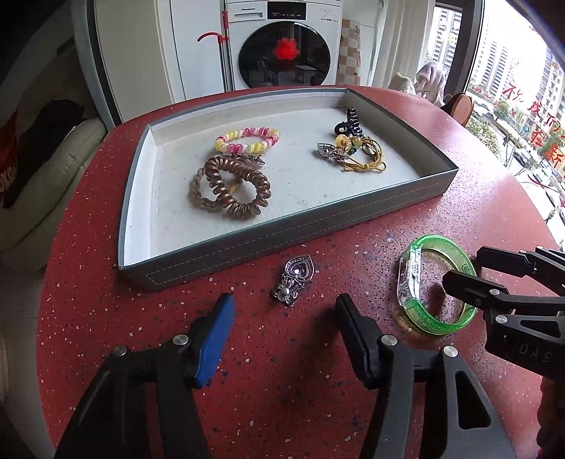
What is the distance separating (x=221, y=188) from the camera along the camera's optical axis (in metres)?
0.151

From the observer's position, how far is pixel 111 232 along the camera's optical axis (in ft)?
0.524

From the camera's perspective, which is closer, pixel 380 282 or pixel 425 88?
pixel 380 282

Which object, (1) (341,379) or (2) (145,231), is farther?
(2) (145,231)

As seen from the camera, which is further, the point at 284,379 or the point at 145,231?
the point at 145,231

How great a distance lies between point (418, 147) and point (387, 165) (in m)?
0.054

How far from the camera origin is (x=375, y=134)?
9.41 inches

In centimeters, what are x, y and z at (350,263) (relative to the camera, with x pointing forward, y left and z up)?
(14.4, -4.5, -1.5)

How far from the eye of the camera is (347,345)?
3.59 inches

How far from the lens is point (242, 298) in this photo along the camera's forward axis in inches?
5.13

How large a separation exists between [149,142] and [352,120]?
9.34 inches

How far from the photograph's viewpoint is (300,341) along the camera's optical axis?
0.116m

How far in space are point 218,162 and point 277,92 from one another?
168mm

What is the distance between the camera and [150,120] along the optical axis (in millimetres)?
298

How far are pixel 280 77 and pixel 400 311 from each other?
1.251 metres

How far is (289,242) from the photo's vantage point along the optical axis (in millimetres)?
142

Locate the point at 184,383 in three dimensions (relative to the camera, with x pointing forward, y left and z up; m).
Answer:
(0.053, 0.032, -0.046)

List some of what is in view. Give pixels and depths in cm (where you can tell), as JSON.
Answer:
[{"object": "brown spiral hair tie", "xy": [237, 187]}, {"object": "washing machine", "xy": [283, 46]}, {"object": "grey tray", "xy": [283, 244], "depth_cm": 14.1}, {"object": "silver heart brooch", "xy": [295, 281], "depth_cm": 13.1}]
